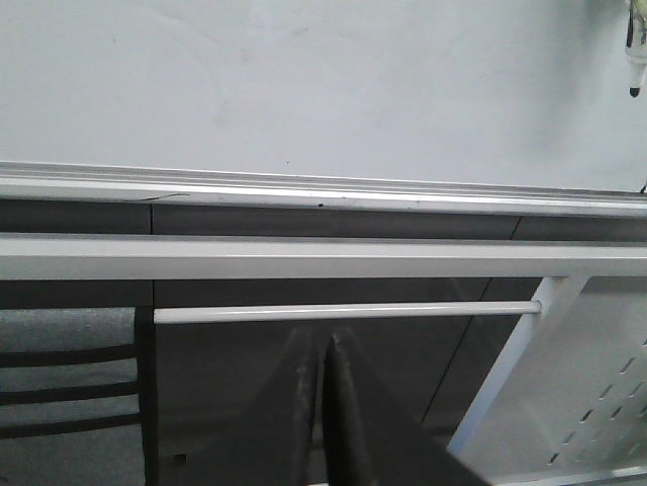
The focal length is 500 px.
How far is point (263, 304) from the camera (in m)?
0.343
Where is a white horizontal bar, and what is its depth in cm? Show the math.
Location: (343, 313)
Edges: (154, 316), (541, 306)
Size in the image = sqrt((541 - 154)**2 + (316 - 306)**2) = 387 px
Actual size ~ 29.1 cm
Depth = focal length * actual size / size in the image = 500 * 29.1 / 387 = 37.6 cm
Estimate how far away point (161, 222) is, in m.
0.287
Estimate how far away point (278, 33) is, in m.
0.230
